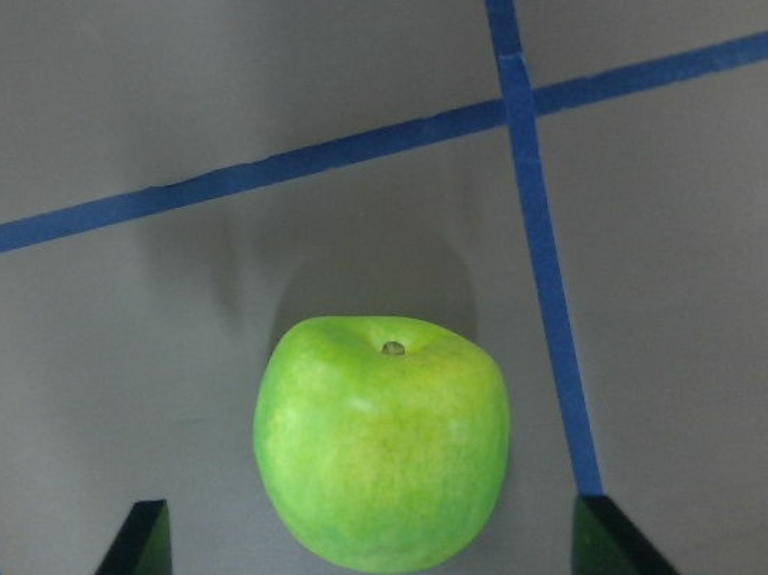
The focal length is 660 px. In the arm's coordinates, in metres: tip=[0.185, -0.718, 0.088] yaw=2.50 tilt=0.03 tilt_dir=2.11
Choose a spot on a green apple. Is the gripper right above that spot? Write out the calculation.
Green apple: at (381, 440)
Spot straight below the gripper: (359, 475)
Gap right in the image ≈ 0.006 m
Gap up in the image ≈ 0.008 m
Image right, in the arm's axes = (cos(yaw), sin(yaw)) = (cos(2.50), sin(2.50)) = (-0.801, 0.598)
Image up, in the arm's axes = (-sin(yaw), cos(yaw)) = (-0.598, -0.801)
Move = gap right × image right + gap up × image up = 0.006 × (-0.801, 0.598) + 0.008 × (-0.598, -0.801) = (-0.010, -0.003) m
Target = tip + move = (0.185, -0.718) + (-0.010, -0.003) = (0.175, -0.721) m
Length of the move = √((-0.010)² + (-0.003)²) = 0.010 m
Lined up (within 0.02 m)? 0.010 < 0.02, so yes
